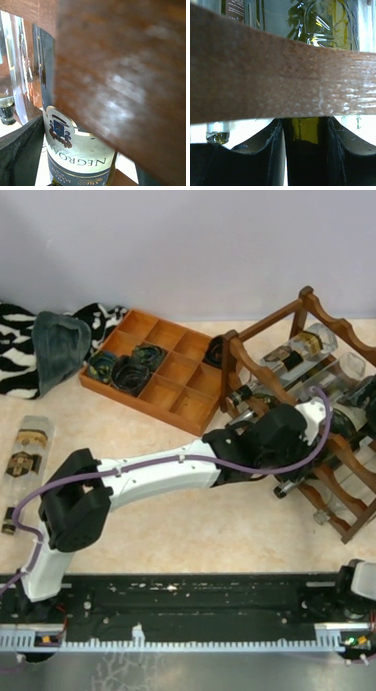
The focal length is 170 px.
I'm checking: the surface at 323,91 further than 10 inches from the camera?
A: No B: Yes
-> A
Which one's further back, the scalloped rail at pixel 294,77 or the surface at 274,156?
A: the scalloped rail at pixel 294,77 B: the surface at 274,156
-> A
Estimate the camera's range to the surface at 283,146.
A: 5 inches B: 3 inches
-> A
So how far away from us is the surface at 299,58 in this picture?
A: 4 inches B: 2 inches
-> A
